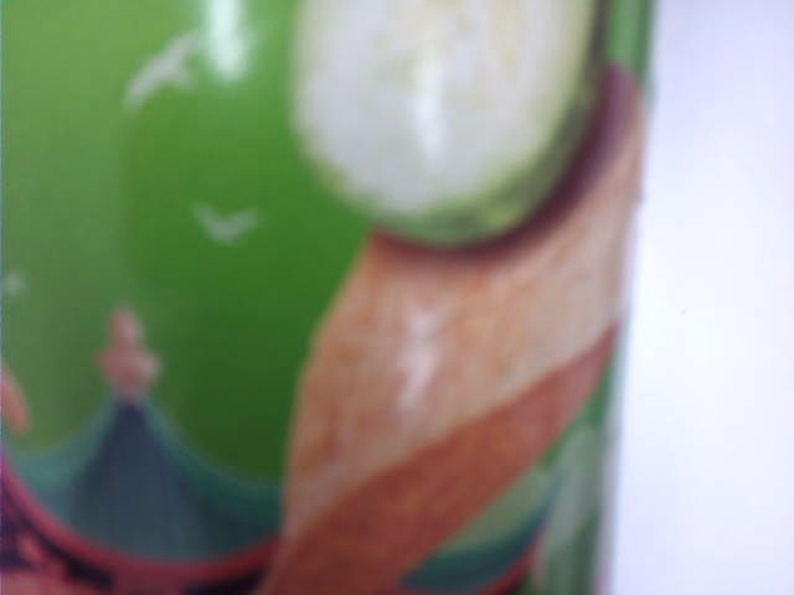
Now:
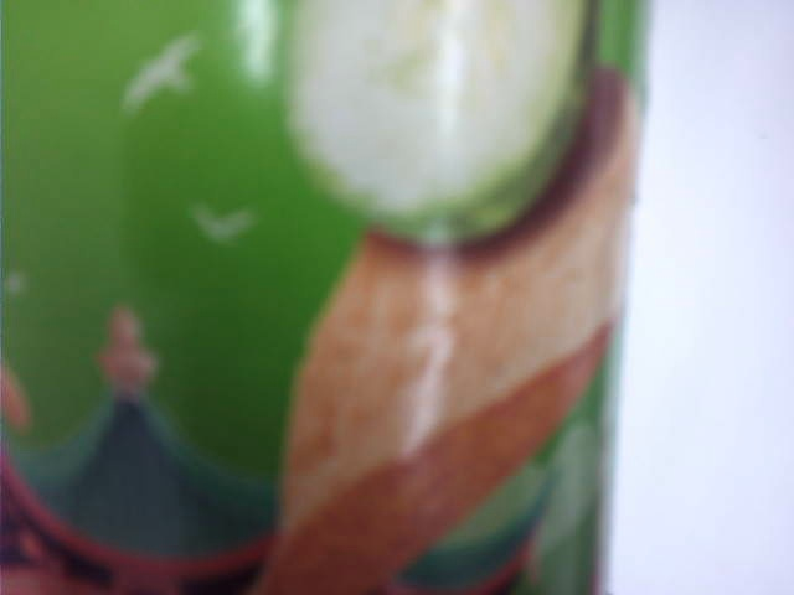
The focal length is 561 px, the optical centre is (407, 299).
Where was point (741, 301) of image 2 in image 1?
[718, 459]
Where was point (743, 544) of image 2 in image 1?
out of view
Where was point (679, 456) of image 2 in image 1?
out of view
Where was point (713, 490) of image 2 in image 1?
out of view
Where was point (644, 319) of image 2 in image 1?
[633, 490]
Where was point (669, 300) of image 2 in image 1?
[651, 468]
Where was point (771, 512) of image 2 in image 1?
out of view
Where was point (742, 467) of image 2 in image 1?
out of view
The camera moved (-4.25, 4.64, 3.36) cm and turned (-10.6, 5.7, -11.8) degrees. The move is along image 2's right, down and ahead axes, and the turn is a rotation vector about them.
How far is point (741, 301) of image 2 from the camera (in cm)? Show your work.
Match in image 1: (718, 459)
Lens distortion: small
With the camera's turn undone = (718, 459) rotated by (10.6, -5.7, 11.8) degrees = (613, 396)
Shift in x = 613 − 741 = -128 px
Pixels from centre = 613 − 407 = 206 px
Depth = (focal length × move right − pixels from centre × move ahead) / shift = (561 × (-4.25) − 206 × 3.36) / (-128) = (-2384.25 − 692.16) / (-128) = -3076.41 / (-128) = 24.0 cm
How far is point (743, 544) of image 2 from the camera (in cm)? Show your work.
Match in image 1: out of view, so can't triangulate
Depth ≈ 24.2 cm
